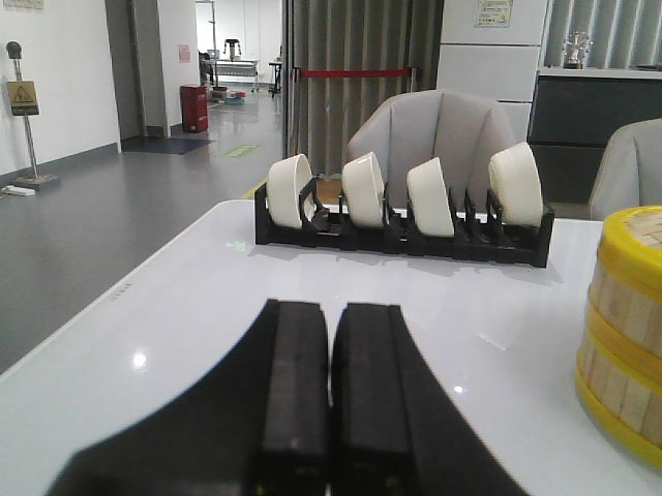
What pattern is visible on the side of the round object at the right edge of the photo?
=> It has horizontal bands of yellow alternating with a paler, wood-like colour.
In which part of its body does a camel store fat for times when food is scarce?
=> A camel stores fat in its hump or humps.
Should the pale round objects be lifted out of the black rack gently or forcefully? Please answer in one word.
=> Gently
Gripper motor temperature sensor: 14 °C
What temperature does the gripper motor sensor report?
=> The gripper motor sensor reports a temperature of 14 °C.
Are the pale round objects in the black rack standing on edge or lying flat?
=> Standing on edge
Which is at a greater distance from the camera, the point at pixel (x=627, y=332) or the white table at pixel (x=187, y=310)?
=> the white table
